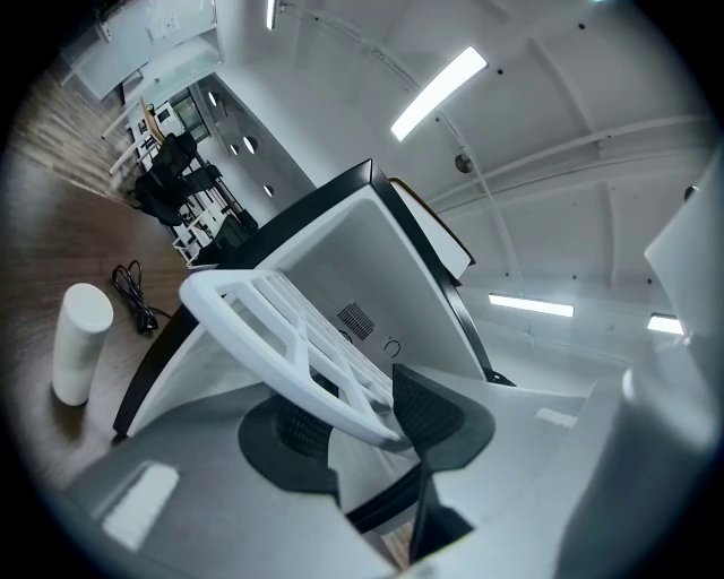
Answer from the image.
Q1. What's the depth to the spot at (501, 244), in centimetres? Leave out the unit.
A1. 204.7

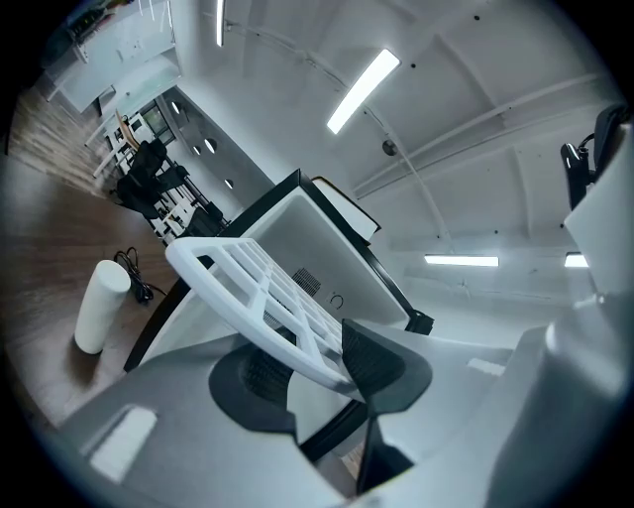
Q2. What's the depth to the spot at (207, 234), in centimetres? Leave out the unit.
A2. 184.0

